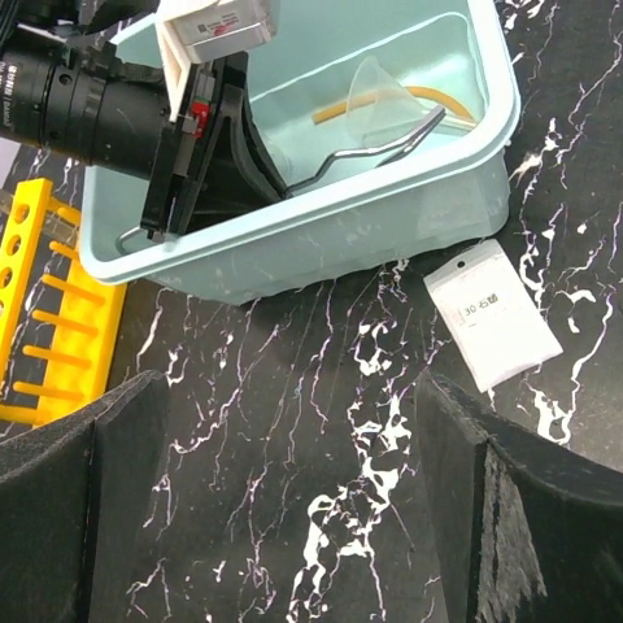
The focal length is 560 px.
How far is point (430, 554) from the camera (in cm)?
36.5
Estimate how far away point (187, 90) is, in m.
0.266
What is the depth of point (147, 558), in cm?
46.4
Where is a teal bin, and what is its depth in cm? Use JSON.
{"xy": [379, 214], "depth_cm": 33.5}
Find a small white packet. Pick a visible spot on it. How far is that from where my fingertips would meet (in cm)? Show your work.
Where the fingertips would meet: at (287, 384), depth ≈ 14.9 cm
Small white packet: at (505, 340), depth ≈ 37.8 cm
Ahead = object depth - fingertip depth = 37.8 - 14.9 = 22.9 cm
Right of the fingertips ≈ 13.4 cm
Down from the fingertips ≈ -0.2 cm
Distance = √(ahead² + right² + down²) = √(22.9² + 13.4² + (-0.2)²) = 26.5 cm
